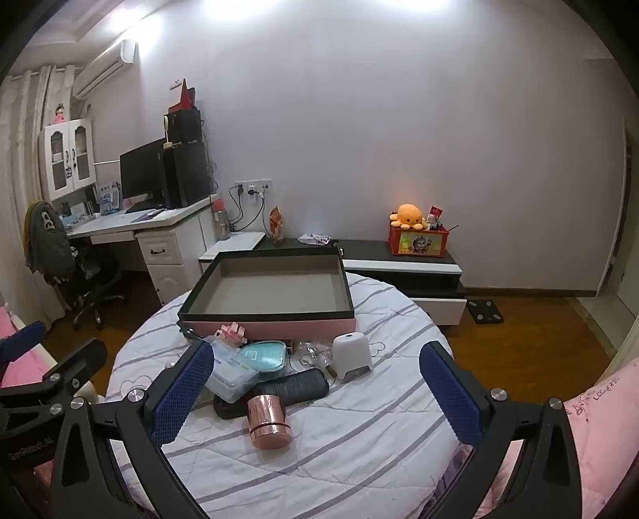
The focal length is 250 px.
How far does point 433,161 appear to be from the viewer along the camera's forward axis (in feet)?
4.120

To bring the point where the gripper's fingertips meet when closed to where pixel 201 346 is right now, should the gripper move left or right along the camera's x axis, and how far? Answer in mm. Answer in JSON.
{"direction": "left", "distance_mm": 52}

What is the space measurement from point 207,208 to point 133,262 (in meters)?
1.238

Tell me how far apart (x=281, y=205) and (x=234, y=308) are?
1.181 meters

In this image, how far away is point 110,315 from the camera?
147.8cm

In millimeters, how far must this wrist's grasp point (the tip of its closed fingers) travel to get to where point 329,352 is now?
241

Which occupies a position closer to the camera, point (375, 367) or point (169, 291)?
point (375, 367)

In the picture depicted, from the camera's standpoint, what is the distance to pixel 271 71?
1.094 meters

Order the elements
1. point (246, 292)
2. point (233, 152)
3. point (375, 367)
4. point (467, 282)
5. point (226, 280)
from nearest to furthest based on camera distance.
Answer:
point (375, 367)
point (246, 292)
point (226, 280)
point (233, 152)
point (467, 282)

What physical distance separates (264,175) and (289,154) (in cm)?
20.4

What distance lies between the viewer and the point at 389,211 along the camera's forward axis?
1451 millimetres

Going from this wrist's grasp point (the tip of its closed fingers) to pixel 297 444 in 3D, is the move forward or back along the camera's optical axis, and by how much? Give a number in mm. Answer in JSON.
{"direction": "forward", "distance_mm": 98}

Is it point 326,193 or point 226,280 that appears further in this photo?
point 326,193

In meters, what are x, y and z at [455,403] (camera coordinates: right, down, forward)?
(0.051, 0.048, 0.071)

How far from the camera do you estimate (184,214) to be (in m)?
1.163

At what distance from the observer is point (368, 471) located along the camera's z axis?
19.1cm

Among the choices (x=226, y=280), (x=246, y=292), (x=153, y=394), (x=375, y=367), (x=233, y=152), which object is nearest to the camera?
(x=153, y=394)

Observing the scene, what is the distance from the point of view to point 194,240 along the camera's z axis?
4.227 feet

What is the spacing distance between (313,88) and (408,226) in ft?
3.200

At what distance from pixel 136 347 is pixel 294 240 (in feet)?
4.158

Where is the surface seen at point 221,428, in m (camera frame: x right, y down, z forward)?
(-0.114, 0.187, 0.241)

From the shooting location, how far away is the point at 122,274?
1.982 metres

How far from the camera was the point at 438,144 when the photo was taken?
1199 mm

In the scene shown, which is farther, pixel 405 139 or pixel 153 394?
pixel 405 139

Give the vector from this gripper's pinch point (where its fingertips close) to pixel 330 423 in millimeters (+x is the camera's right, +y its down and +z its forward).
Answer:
(17, 139, 122)

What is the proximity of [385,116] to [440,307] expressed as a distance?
1137 millimetres

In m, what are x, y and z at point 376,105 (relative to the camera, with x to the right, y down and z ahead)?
(0.351, -0.968, 1.150)
